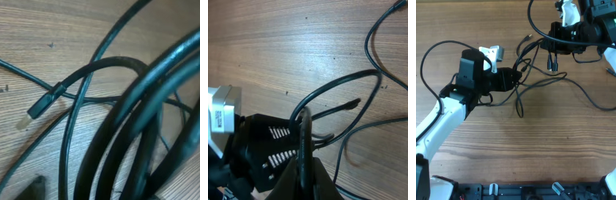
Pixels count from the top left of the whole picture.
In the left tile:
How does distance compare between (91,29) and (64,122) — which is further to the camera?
(91,29)

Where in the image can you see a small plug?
(37, 110)

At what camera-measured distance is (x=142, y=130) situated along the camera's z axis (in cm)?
8.6

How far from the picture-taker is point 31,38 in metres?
0.28

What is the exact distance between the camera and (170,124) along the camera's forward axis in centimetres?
44.2

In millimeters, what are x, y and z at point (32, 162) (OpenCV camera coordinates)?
(-69, 63, 238)

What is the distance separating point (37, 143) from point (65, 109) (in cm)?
5.7

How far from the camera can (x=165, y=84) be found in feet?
0.27

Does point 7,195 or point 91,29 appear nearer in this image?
point 7,195

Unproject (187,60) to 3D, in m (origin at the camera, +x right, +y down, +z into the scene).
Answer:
(0.030, -0.014, 0.083)

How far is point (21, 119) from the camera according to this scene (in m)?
0.24

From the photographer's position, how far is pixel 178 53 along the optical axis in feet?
0.28

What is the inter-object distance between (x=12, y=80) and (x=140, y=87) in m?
0.19

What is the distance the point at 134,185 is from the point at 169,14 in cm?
54.7

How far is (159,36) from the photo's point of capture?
0.50 meters

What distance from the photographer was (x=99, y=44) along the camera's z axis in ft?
1.17

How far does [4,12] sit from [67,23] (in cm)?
8.8

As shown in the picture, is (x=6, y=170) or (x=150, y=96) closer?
(x=150, y=96)
